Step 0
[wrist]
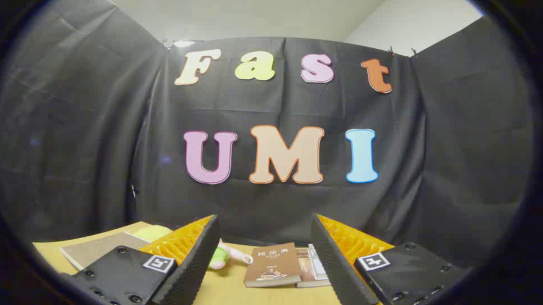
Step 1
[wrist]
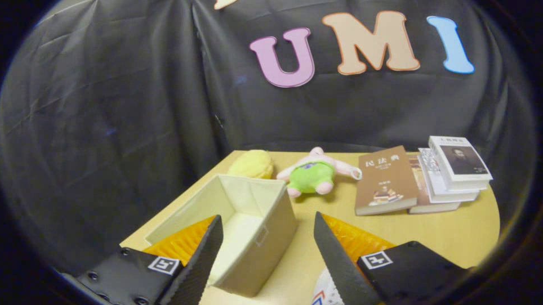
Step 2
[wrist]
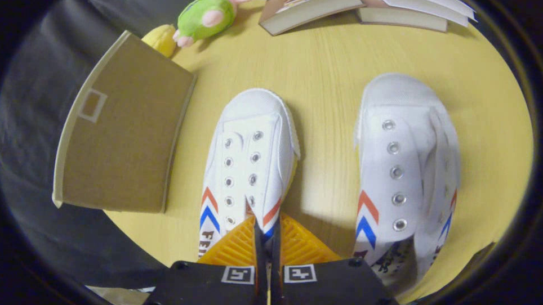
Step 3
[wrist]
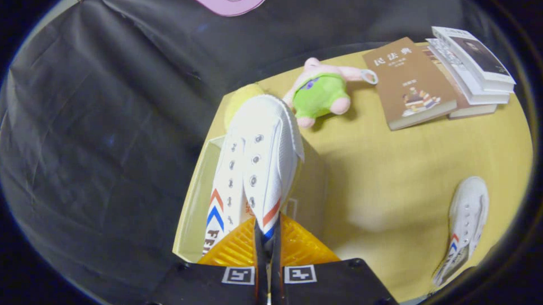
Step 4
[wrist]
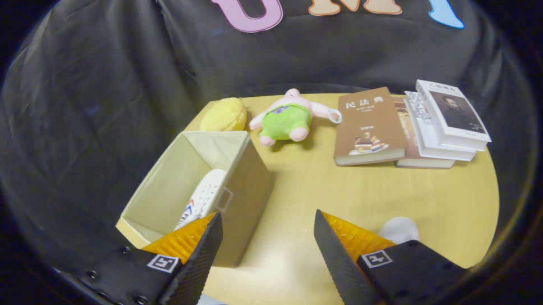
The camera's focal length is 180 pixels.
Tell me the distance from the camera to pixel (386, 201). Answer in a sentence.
The depth at pixel (386, 201) is 0.312 m.
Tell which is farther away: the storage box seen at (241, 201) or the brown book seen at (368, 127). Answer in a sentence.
Given the storage box seen at (241, 201) and the brown book seen at (368, 127), the farther one from the lens is the brown book.
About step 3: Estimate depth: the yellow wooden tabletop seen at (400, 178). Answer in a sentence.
As far as I can tell, the yellow wooden tabletop seen at (400, 178) is 0.274 m from the camera.
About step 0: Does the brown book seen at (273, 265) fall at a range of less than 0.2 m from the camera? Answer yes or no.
No
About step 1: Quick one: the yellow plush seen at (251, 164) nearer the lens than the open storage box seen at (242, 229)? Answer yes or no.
No
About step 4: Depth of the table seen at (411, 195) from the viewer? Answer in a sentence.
The camera is separated from the table seen at (411, 195) by 0.297 m.
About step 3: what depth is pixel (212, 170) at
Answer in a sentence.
Pixel (212, 170) is at a depth of 0.350 m.
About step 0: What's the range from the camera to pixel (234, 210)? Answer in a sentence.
Seen from the camera, pixel (234, 210) lies at a depth of 0.915 m.
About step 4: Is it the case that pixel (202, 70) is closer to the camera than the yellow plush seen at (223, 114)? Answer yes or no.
No
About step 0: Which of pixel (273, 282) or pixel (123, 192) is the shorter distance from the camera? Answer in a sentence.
Checking pixel (273, 282) against pixel (123, 192), the one with less depth is pixel (273, 282).
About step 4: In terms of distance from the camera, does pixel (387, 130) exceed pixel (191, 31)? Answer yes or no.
No
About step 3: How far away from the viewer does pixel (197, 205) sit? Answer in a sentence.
Pixel (197, 205) has a depth from the camera of 0.307 m.
